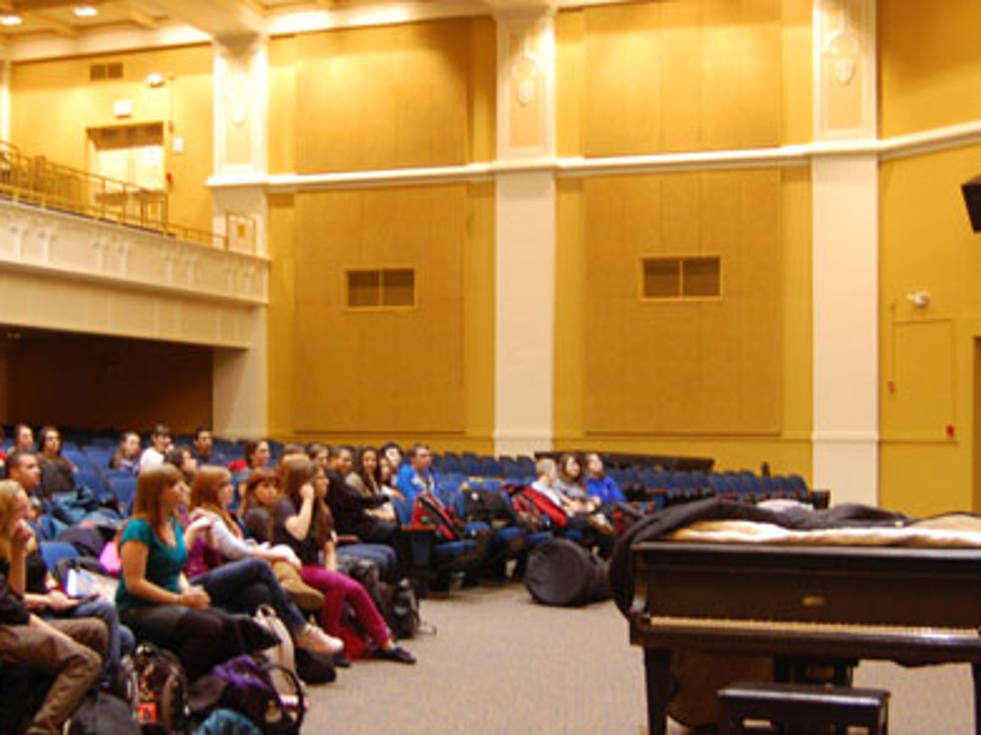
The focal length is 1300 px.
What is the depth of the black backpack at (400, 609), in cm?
789.5
